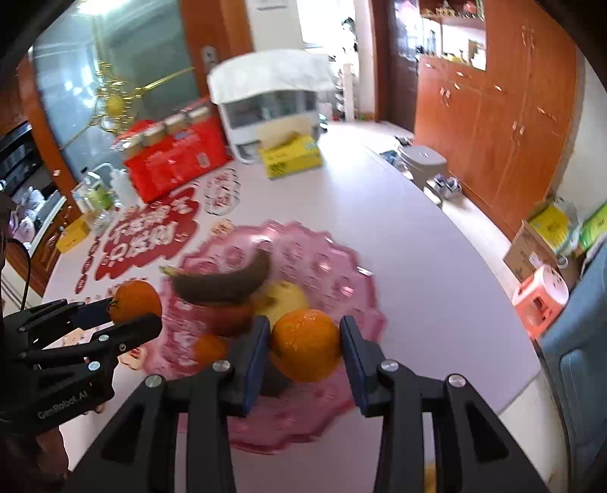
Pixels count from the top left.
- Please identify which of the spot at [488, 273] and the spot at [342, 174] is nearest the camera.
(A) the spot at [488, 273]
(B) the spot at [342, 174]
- A
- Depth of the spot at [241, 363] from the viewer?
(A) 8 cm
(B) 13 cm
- A
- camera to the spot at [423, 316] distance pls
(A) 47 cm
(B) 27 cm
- B
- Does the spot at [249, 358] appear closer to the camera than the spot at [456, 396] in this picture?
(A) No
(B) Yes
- A
